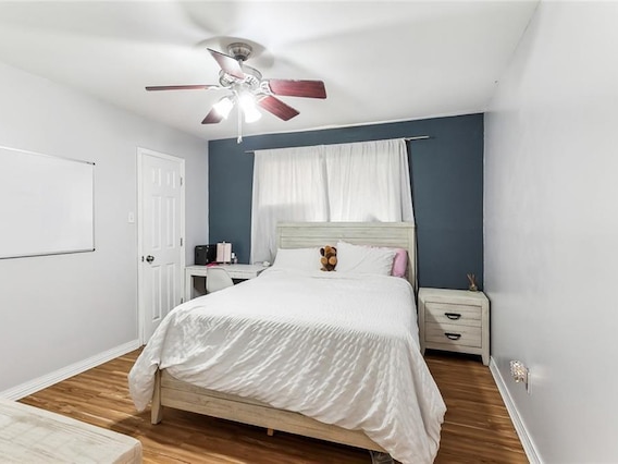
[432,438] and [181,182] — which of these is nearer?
[432,438]

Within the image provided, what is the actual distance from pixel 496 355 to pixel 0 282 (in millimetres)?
3781

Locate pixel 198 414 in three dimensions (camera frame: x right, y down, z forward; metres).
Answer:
(-0.75, 1.23, 2.29)

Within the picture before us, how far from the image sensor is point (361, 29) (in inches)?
78.7

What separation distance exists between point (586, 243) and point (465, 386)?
6.23 ft

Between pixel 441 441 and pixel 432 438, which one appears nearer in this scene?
pixel 432 438

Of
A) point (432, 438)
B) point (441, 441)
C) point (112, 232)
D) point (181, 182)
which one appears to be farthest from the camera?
point (181, 182)

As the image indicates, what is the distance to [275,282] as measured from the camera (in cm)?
296

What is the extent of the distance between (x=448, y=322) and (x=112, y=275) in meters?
3.19

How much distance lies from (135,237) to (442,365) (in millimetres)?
3200

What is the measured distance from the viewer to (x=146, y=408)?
2309mm

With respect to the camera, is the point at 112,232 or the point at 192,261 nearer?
the point at 112,232

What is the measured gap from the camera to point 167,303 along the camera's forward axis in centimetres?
390

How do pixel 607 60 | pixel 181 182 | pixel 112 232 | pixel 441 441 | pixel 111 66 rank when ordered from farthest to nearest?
pixel 181 182, pixel 112 232, pixel 111 66, pixel 441 441, pixel 607 60

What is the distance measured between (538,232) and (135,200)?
133 inches

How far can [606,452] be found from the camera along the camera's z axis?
1.08 m

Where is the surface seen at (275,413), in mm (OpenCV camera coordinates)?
(-187, 1008, 1892)

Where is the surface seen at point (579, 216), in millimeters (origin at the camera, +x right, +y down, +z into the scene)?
(986, -58, 1271)

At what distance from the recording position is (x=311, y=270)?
11.7 feet

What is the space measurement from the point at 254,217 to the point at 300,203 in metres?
0.65

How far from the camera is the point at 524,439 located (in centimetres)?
192

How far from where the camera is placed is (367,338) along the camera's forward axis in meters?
1.77

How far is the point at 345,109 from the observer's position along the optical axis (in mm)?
3392
